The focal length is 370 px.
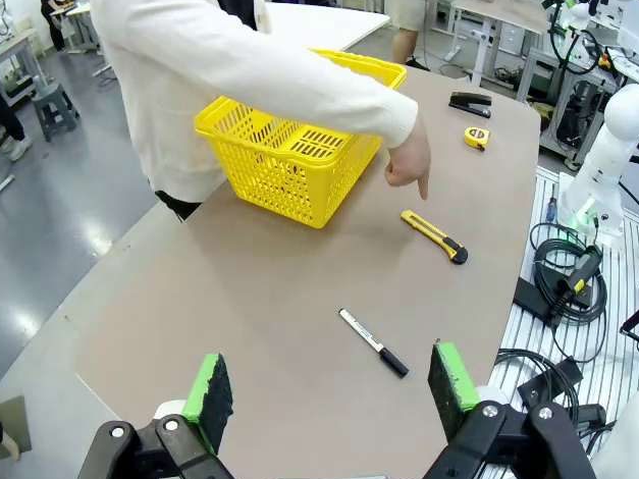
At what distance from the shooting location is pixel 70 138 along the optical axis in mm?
2577

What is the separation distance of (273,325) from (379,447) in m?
0.237

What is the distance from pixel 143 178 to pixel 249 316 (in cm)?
197.8

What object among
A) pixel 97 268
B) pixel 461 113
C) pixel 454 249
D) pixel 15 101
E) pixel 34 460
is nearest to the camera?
pixel 454 249

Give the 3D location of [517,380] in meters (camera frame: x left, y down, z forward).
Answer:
(-0.379, 0.269, 0.600)

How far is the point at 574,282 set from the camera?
676mm

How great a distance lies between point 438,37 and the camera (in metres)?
3.565

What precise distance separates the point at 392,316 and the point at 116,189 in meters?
2.165

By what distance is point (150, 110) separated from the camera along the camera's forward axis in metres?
0.636

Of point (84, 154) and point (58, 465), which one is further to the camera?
point (84, 154)

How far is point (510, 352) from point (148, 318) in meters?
0.656

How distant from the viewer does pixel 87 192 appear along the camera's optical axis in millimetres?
2119

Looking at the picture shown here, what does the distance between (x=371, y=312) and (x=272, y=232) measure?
0.228 meters

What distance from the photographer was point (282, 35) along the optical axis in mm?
1319

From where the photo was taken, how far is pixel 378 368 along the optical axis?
19.53 inches

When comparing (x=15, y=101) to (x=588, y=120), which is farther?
(x=15, y=101)

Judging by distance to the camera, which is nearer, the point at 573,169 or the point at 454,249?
the point at 454,249

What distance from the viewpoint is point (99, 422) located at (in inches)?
47.56

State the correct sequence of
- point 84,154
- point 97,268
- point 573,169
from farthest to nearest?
point 84,154
point 573,169
point 97,268

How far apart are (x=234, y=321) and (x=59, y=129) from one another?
3.293m

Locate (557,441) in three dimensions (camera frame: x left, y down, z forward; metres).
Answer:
(-0.063, 0.053, 0.071)

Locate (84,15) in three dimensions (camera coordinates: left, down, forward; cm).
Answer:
(313.4, -300.4, 353.6)

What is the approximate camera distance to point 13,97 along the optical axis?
9.909 feet
